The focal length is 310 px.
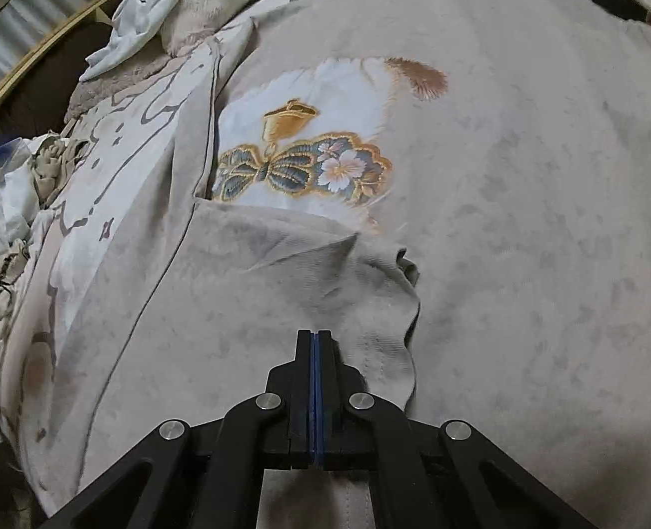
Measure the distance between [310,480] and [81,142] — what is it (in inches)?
28.00

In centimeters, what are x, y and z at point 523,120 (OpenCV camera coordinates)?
(9.9, -7.1, 11.7)

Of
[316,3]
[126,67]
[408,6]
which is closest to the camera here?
[408,6]

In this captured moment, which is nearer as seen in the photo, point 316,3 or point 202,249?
point 202,249

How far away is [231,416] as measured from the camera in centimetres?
7.1

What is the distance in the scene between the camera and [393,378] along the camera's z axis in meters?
0.094

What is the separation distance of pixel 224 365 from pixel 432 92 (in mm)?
175

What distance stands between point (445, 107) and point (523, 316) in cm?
11.3

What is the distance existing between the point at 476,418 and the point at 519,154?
10.9 cm

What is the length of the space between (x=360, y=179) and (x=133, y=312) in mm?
146

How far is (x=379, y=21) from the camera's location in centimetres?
21.7

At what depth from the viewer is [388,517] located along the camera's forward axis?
1.66 inches

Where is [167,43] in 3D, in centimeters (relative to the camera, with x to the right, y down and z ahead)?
(-33.2, -46.7, 46.2)

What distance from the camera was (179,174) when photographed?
0.188m

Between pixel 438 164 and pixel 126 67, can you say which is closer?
pixel 438 164

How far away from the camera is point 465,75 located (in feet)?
0.476

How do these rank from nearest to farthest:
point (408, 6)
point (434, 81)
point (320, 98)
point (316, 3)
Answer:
point (434, 81) < point (320, 98) < point (408, 6) < point (316, 3)

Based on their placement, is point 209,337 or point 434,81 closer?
point 209,337

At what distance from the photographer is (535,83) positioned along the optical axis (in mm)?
124

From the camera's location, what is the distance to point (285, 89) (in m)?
0.205

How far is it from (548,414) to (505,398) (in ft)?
0.054

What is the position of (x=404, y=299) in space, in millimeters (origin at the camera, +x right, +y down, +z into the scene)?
(27, 12, 104)

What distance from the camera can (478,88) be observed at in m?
0.137
